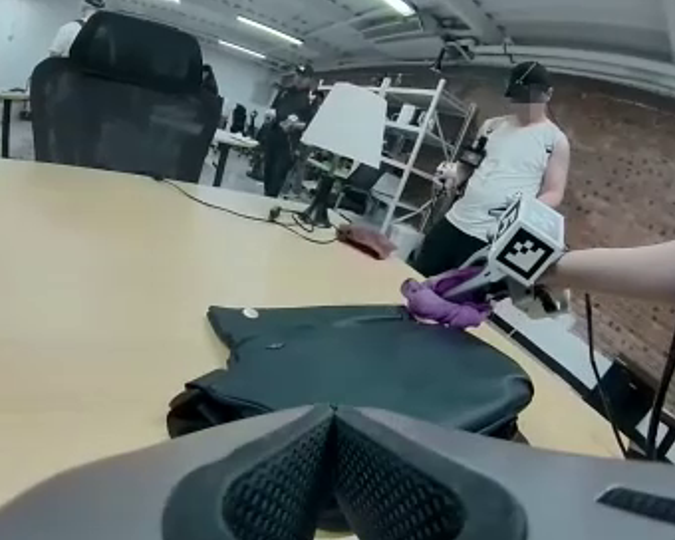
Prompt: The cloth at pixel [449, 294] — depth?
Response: Approx. 17.6 inches

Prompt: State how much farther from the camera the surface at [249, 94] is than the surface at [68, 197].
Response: Approx. 162.1 inches

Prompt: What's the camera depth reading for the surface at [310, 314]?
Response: Approx. 14.8 inches

